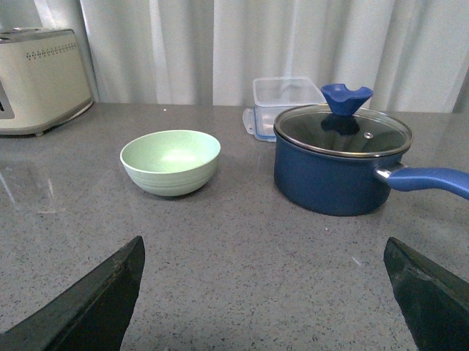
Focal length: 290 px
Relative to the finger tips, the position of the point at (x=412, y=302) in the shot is lower.
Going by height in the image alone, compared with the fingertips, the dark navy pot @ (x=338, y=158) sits higher.
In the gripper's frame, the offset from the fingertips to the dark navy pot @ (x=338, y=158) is 0.102 metres to the right, 0.067 metres down and 0.205 metres forward.
